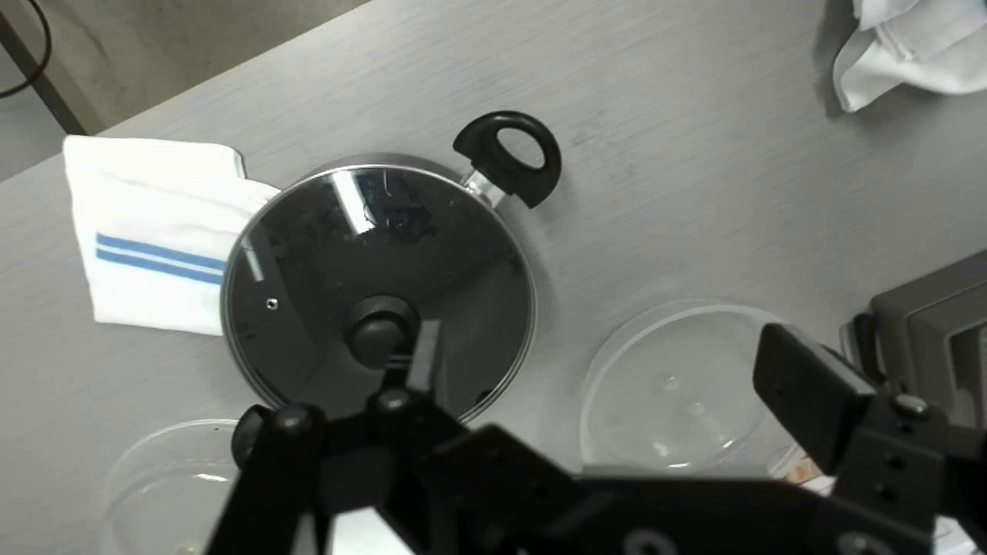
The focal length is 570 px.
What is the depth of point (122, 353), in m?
0.544
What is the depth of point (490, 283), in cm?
44.3
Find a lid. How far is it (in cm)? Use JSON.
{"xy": [455, 262], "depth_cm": 43.3}
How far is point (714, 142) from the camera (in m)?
0.535
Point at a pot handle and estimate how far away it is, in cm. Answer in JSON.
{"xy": [540, 184], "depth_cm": 43.3}
